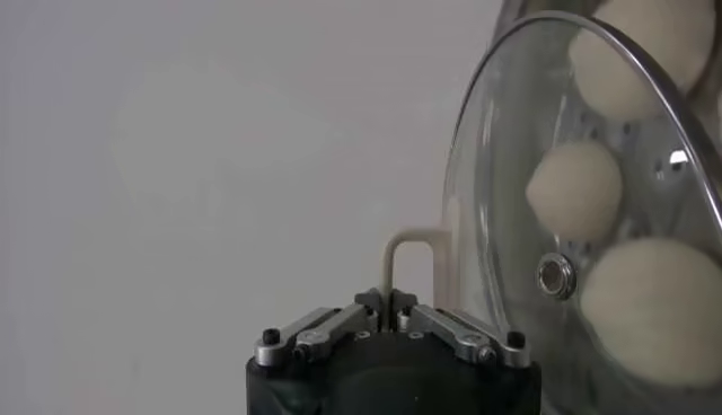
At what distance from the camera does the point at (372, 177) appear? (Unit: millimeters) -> ~484 millimeters
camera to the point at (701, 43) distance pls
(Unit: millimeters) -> ~193 millimeters
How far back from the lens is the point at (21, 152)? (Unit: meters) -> ~0.483 meters
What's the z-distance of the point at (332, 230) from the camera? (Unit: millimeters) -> ~475 millimeters
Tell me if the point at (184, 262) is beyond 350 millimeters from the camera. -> yep
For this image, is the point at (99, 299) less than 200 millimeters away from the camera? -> nope
